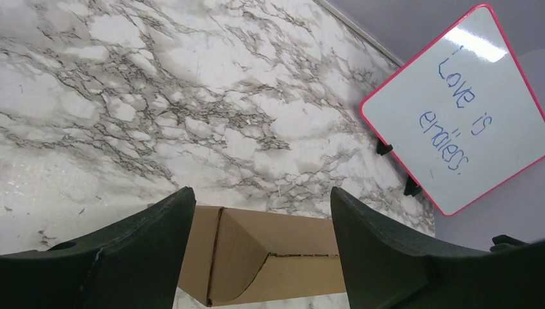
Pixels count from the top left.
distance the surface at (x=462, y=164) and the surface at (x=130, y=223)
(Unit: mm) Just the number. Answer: 747
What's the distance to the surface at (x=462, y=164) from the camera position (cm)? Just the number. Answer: 65.6
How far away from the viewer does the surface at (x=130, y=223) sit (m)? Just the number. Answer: 0.095
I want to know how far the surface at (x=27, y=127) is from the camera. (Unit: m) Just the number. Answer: 0.266
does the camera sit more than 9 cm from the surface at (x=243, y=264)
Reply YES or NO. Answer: YES
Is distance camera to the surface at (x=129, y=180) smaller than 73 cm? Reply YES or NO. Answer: YES
